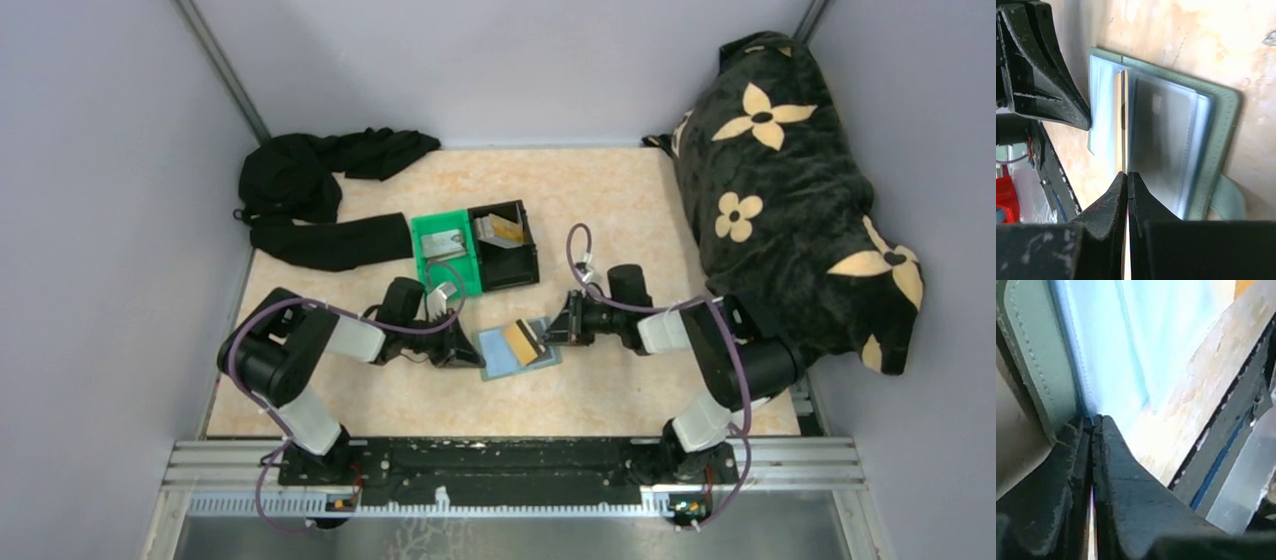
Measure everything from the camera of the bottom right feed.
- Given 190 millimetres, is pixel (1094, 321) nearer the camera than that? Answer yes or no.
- Yes
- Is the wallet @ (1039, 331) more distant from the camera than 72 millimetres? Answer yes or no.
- Yes
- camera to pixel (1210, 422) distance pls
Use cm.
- It's 33.7 centimetres away.
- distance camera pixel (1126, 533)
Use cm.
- Roughly 7.3 centimetres from the viewpoint.
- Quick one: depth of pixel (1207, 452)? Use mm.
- 356 millimetres.
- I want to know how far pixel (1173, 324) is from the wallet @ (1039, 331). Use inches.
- roughly 2.5 inches
